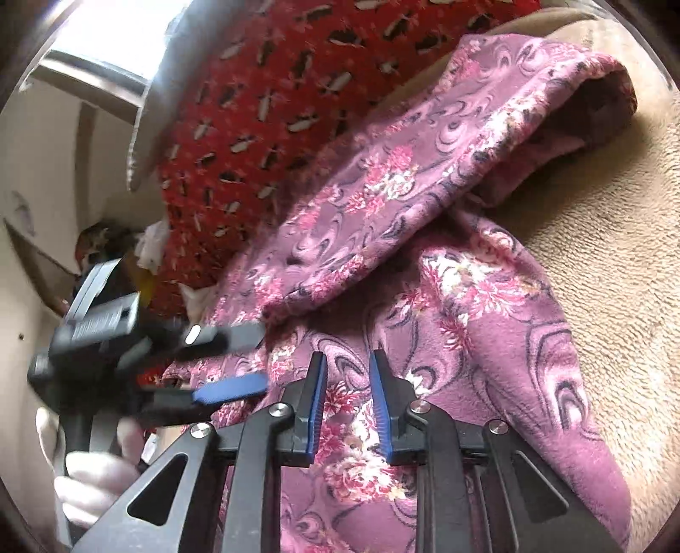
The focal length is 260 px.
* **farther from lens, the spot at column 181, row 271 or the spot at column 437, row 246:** spot at column 181, row 271
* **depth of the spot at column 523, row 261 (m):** 0.076
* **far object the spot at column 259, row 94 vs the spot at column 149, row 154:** spot at column 149, row 154
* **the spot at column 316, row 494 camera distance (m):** 0.096
